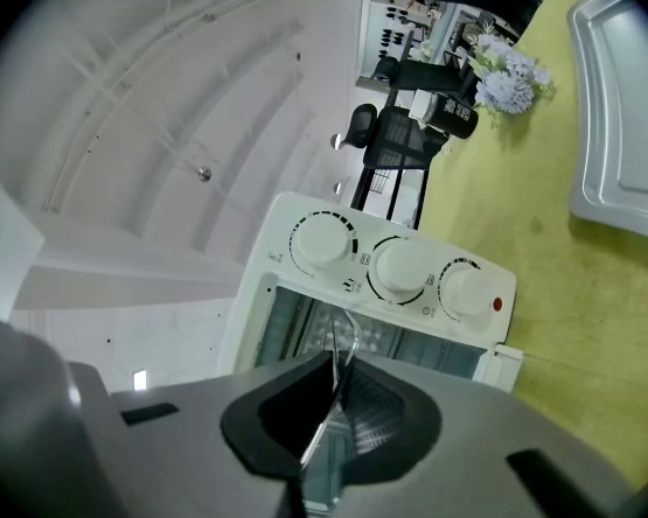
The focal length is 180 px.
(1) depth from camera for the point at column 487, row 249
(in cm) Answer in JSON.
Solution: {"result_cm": 20.1}
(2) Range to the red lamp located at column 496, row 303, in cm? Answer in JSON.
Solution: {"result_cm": 11.8}
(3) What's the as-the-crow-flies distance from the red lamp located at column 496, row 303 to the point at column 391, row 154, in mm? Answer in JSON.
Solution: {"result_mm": 872}
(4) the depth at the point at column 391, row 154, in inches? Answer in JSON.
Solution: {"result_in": 30.2}
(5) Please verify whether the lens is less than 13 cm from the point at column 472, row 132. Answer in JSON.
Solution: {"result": false}
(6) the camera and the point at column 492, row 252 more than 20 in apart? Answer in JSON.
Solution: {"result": false}
